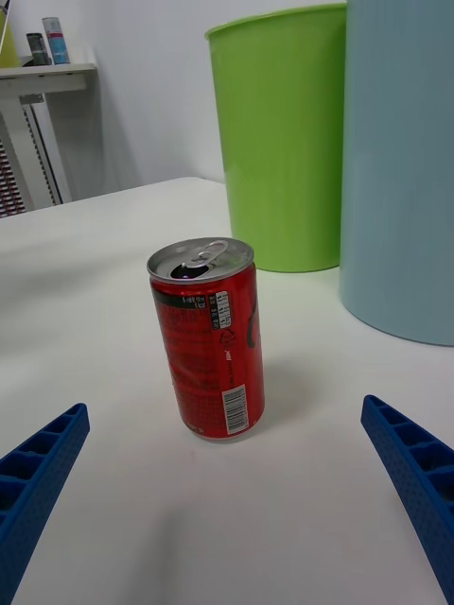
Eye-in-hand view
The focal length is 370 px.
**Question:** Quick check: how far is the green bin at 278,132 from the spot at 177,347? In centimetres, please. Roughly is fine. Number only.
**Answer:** 23

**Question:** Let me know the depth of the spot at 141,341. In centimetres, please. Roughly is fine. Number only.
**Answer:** 31

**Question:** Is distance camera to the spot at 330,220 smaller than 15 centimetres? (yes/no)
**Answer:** no

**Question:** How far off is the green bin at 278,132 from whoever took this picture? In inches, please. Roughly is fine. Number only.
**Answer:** 13

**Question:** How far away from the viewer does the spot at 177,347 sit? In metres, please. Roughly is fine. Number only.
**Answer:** 0.18

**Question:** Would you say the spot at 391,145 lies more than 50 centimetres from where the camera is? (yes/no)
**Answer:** no

